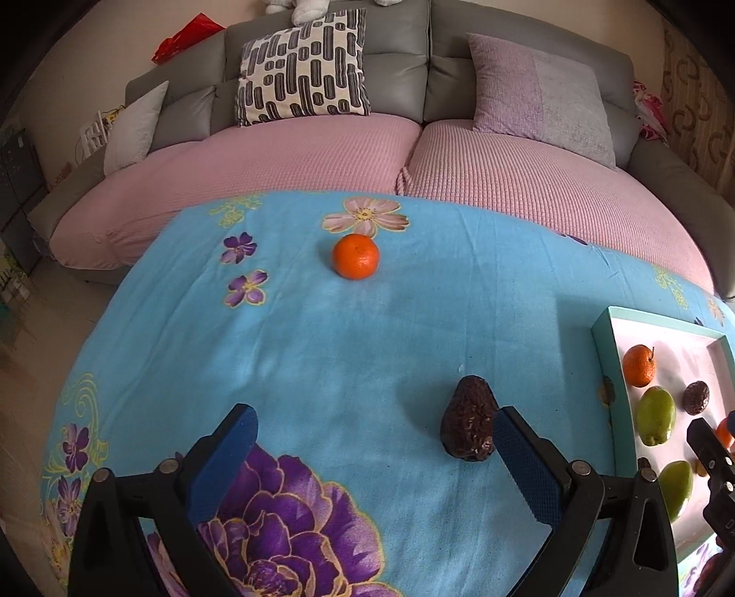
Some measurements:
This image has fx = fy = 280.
How much larger is the depth of pixel (241,281) than that of the bench seen at (322,349)? Report lengths in centimetres. Leave out the unit. 3.5
How much larger is the depth of pixel (541,375) than that of pixel (377,518)? Report lengths in centimetres. Leave out the unit. 4.6
How much larger is the depth of the loose orange seen at (356,256) than that of the wrinkled dark date seen at (469,420)? Report lengths in centimetres. Leave out the unit. 7.6
